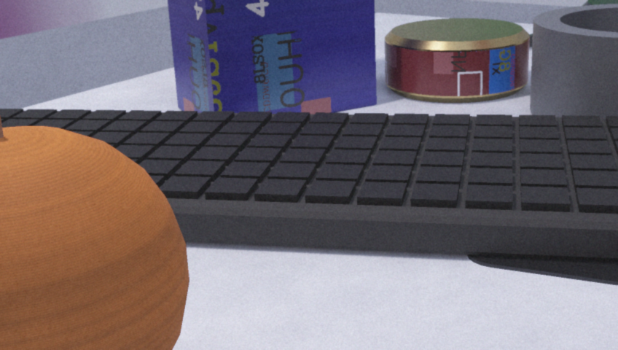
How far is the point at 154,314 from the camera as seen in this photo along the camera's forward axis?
19.9 cm

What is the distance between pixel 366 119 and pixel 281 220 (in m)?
0.11

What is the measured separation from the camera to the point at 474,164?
0.34 m

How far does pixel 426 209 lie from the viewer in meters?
0.31

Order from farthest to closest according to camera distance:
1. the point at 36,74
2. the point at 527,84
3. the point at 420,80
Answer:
the point at 36,74
the point at 527,84
the point at 420,80

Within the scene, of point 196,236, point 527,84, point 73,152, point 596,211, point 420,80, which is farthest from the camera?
point 527,84

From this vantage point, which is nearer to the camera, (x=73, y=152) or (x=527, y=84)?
(x=73, y=152)

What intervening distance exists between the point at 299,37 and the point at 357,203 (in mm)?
176

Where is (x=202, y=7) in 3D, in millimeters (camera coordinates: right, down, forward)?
(-53, -84, 444)

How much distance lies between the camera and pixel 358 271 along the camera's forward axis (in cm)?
29.9

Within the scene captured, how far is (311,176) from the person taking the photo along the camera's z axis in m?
0.34

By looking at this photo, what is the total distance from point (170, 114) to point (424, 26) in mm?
182

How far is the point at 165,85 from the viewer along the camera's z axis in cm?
57.3

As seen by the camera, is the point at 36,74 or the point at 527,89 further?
the point at 36,74

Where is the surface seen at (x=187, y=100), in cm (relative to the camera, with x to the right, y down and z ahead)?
(-6.8, -4.2, 49.6)

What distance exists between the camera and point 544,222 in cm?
29.4

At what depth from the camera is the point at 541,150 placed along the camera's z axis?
13.93 inches

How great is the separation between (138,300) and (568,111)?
11.62 inches

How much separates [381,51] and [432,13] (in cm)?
455.3

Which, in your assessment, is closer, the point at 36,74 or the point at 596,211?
the point at 596,211

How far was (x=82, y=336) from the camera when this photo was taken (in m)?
0.18

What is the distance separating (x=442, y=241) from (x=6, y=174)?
0.16 m

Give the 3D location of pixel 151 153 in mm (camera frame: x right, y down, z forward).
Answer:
(-68, -9, 381)
